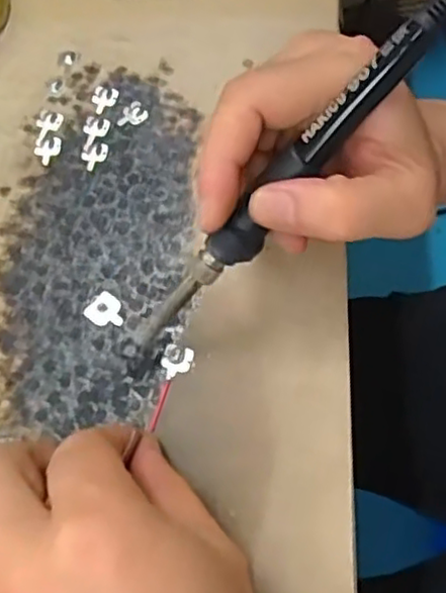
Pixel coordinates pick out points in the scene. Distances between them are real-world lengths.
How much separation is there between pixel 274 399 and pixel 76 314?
99 mm

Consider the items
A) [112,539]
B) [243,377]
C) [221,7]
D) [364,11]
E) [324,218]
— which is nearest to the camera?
[112,539]

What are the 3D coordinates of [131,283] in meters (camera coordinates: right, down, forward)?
(-0.041, -0.008, 0.321)

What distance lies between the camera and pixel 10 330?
319 mm

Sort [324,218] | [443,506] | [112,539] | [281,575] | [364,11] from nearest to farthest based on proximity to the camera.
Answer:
[112,539], [324,218], [281,575], [443,506], [364,11]

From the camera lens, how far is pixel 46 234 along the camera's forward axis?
0.336m

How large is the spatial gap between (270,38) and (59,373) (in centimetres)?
20.6

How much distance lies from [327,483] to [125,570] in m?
0.103

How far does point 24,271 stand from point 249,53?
0.164 meters

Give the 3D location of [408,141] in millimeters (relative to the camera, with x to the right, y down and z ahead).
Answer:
(70, -59, 242)

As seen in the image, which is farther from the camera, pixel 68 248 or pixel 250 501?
pixel 68 248

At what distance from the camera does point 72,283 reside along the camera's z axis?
0.325 metres

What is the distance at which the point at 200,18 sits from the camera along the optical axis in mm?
372

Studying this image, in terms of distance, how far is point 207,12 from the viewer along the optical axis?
373 mm

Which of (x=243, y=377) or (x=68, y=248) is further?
(x=68, y=248)

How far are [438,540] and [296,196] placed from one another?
0.379 m

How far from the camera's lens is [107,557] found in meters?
0.193

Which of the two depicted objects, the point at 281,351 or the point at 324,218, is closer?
the point at 324,218

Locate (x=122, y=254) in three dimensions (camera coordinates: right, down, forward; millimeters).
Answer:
(-46, -22, 327)

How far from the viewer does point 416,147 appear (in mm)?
243

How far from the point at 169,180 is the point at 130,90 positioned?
6.0 cm

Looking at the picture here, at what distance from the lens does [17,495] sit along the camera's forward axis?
225 millimetres

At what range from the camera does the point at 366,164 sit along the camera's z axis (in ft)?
0.822
